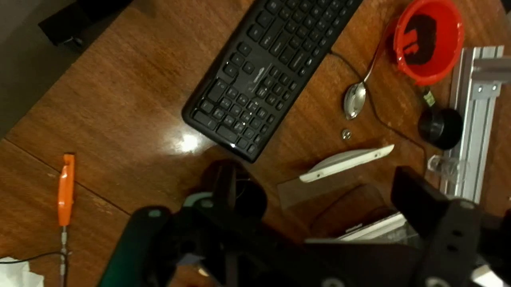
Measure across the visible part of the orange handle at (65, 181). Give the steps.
Real size ≈ 10.4 cm
Endpoints: (64, 226), (67, 154)
Size in pixels = √((67 − 64)² + (226 − 154)²) = 72 px
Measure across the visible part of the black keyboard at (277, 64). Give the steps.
Real size ≈ 13.7 cm
Endpoints: (232, 34), (306, 83)
Size in pixels = √((306 − 232)² + (83 − 34)²) = 89 px
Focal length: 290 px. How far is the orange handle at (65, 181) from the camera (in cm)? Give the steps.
Distance = focal length × real size / size in pixels = 290 × 10.4 / 72 = 41.9 cm
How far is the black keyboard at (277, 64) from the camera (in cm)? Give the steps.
Distance = focal length × real size / size in pixels = 290 × 13.7 / 89 = 44.6 cm
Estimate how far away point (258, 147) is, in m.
0.470
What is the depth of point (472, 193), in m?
0.664
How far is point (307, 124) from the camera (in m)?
0.515
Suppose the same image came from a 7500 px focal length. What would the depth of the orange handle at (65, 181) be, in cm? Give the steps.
Distance = focal length × real size / size in pixels = 7500 × 10.4 / 72 = 1083.3 cm
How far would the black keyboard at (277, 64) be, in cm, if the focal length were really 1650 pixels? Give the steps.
Distance = focal length × real size / size in pixels = 1650 × 13.7 / 89 = 254.0 cm
